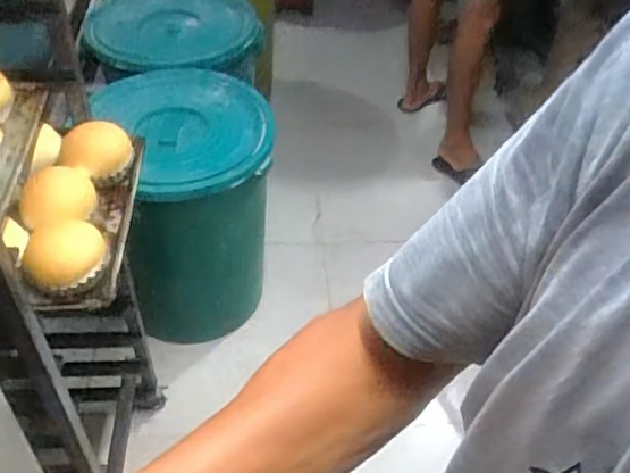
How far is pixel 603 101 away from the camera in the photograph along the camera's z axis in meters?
0.257

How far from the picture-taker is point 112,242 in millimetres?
856

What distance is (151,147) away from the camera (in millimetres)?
1417

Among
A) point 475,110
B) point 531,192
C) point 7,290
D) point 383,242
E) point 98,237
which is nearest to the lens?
point 531,192

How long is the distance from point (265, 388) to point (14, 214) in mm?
577

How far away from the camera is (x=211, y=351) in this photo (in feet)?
5.565

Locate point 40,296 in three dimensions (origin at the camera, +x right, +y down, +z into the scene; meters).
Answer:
(-0.316, 0.069, 0.777)

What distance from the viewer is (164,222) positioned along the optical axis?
1339 millimetres

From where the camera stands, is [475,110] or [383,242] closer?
[383,242]

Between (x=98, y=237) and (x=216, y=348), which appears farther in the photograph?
(x=216, y=348)

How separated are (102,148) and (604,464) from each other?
893mm

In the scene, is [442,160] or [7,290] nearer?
[7,290]

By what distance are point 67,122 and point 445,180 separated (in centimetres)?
140.4

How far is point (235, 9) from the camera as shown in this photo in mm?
1814

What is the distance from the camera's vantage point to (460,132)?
2.104 meters

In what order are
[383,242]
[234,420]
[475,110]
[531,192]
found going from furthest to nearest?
[475,110] > [383,242] > [234,420] > [531,192]

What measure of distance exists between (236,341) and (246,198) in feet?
1.546

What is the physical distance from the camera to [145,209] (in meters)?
1.286

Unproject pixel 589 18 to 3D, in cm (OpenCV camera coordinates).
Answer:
(68.9, -54.5, 170.6)

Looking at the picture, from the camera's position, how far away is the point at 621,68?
25.2cm

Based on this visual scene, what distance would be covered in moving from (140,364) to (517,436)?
1.258 meters

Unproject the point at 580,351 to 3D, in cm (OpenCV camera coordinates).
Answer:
(9.6, 4.2, 24.6)

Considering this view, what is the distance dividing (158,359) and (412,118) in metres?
1.285
